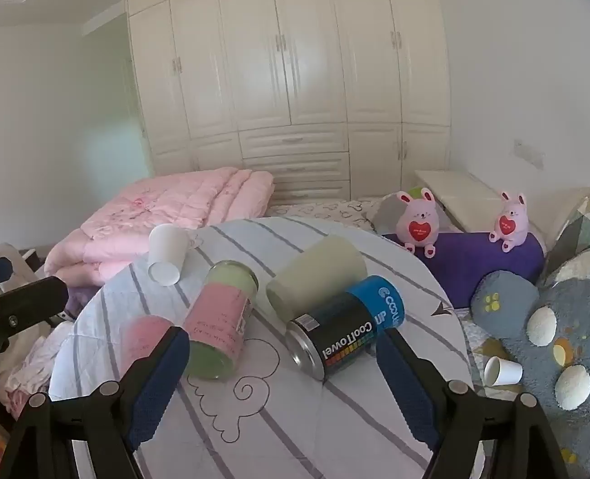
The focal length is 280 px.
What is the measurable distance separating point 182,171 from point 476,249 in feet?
7.008

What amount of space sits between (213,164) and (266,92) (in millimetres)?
700

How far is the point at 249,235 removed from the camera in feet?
1.686

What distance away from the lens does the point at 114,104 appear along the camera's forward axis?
7.554 ft

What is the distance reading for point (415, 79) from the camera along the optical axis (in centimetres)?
161.2

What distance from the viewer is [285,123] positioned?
1895 millimetres

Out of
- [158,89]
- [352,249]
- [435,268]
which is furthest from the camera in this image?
[158,89]

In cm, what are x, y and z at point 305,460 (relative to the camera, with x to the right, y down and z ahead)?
(1.1, 17.7, 17.4)

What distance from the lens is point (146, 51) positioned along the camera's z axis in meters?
1.620

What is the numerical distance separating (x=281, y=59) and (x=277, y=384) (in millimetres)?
1988

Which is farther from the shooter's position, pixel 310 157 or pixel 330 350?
pixel 310 157

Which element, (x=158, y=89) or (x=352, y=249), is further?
(x=158, y=89)

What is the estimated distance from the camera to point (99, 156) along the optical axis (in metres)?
2.289

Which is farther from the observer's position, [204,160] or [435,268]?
[204,160]

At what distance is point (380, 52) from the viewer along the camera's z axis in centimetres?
155.6

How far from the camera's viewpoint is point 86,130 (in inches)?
81.46

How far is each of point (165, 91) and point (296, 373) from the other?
2.259 m

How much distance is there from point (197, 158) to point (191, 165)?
0.270 feet

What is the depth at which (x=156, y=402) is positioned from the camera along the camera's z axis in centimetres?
7.2

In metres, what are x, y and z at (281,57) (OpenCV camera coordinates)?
(-0.078, -1.273, 1.650)

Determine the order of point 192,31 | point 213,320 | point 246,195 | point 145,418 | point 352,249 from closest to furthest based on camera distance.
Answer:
point 145,418, point 213,320, point 352,249, point 246,195, point 192,31

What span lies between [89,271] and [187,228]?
49.5 centimetres

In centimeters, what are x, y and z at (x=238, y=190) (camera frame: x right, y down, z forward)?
(-29.1, -25.5, 141.5)
